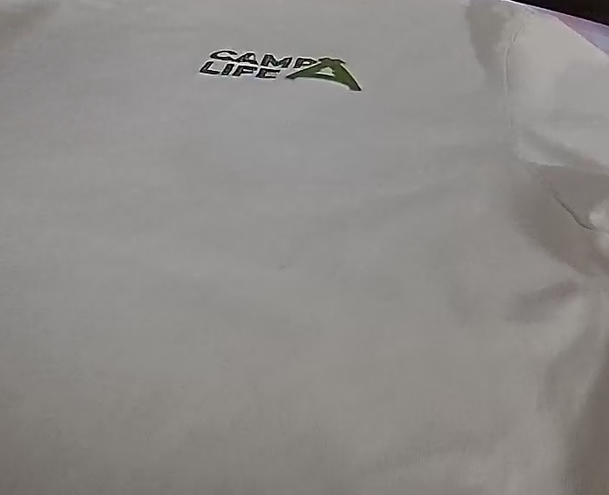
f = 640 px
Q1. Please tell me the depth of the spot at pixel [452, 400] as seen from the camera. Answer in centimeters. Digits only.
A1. 17.4

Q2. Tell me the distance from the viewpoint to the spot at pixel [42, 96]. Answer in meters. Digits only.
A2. 0.297

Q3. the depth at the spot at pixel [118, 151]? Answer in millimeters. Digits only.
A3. 260

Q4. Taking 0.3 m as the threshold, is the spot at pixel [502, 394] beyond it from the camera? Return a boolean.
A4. False

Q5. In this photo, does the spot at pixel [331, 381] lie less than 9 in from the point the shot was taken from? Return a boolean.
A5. True

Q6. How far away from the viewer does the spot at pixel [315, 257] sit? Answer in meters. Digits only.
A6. 0.215

